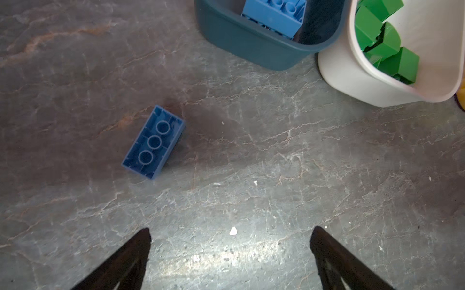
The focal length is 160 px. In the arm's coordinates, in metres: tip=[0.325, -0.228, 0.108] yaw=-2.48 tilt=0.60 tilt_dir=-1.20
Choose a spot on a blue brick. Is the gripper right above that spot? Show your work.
Blue brick: at (151, 150)
Going straight down, the gripper lands at: (212, 200)
Error right in the image: about -0.064 m
Error up in the image: about 0.053 m
Image right, in the arm's axes = (cos(yaw), sin(yaw)) = (cos(-2.48), sin(-2.48)) = (-0.789, -0.614)
Image up, in the arm's axes = (-sin(yaw), cos(yaw)) = (0.614, -0.789)
Move = error right * image right + error up * image up = -0.064 * (-0.789, -0.614) + 0.053 * (0.614, -0.789) = (0.083, -0.003) m
New position = tip + move = (0.325, -0.228) + (0.083, -0.003) = (0.408, -0.231) m
Length of the move = sqrt(0.083^2 + (-0.003)^2) = 0.083 m
Lined up (within 0.02 m)? 0.083 >= 0.02, so no
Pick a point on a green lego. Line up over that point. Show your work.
Green lego: at (399, 65)
Going straight down, the gripper lands at: (212, 200)
Error right in the image: about 0.247 m
Error up in the image: about 0.160 m
Image right, in the arm's axes = (cos(yaw), sin(yaw)) = (cos(-2.48), sin(-2.48)) = (-0.789, -0.614)
Image up, in the arm's axes = (-sin(yaw), cos(yaw)) = (0.614, -0.789)
Move = error right * image right + error up * image up = 0.247 * (-0.789, -0.614) + 0.160 * (0.614, -0.789) = (-0.097, -0.278) m
New position = tip + move = (0.325, -0.228) + (-0.097, -0.278) = (0.228, -0.506) m
Length of the move = sqrt((-0.097)^2 + (-0.278)^2) = 0.294 m
Lined up before the move (within 0.02 m)? 0.294 >= 0.02, so no
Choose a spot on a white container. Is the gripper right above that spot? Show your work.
White container: at (419, 16)
Going straight down, the gripper lands at: (212, 200)
Error right in the image: about 0.312 m
Error up in the image: about 0.248 m
Image right, in the arm's axes = (cos(yaw), sin(yaw)) = (cos(-2.48), sin(-2.48)) = (-0.789, -0.614)
Image up, in the arm's axes = (-sin(yaw), cos(yaw)) = (0.614, -0.789)
Move = error right * image right + error up * image up = 0.312 * (-0.789, -0.614) + 0.248 * (0.614, -0.789) = (-0.094, -0.387) m
New position = tip + move = (0.325, -0.228) + (-0.094, -0.387) = (0.231, -0.615) m
Length of the move = sqrt((-0.094)^2 + (-0.387)^2) = 0.398 m
Lined up (within 0.02 m)? 0.398 >= 0.02, so no
